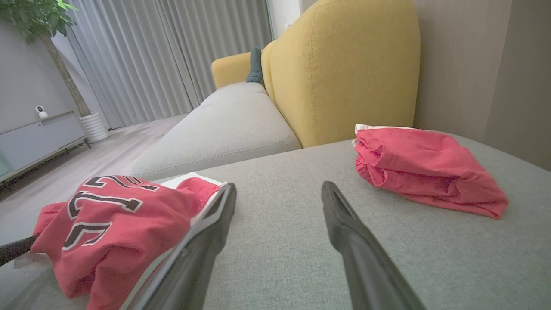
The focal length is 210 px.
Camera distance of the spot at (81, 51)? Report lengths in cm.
304.8 centimetres
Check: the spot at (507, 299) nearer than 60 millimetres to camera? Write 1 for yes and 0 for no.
0
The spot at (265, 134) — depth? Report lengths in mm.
685 millimetres
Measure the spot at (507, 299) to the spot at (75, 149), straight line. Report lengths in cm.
391.1 centimetres
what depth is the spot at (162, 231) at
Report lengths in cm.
17.5 centimetres
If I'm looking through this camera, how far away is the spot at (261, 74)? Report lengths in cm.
223.8 centimetres
